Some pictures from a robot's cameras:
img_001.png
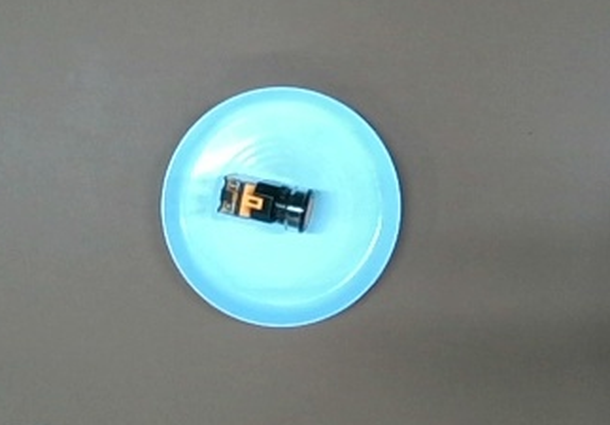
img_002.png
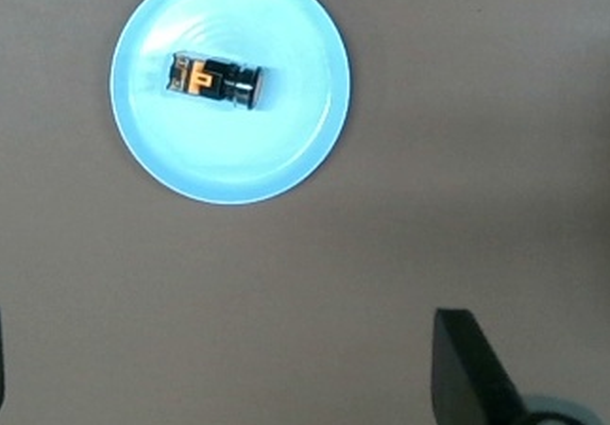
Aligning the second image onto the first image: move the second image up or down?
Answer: down
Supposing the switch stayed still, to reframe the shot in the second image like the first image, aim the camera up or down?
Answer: up
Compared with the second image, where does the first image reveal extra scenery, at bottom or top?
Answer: top
